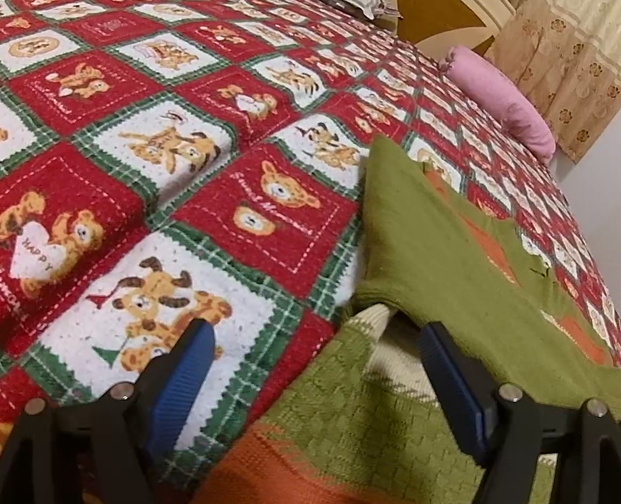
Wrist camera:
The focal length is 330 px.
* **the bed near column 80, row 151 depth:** 140 millimetres
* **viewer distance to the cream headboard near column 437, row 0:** 1144 millimetres
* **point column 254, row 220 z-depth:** 166 millimetres
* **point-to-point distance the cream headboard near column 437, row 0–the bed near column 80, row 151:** 1656 millimetres
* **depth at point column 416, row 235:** 189 millimetres
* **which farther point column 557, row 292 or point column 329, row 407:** Point column 557, row 292
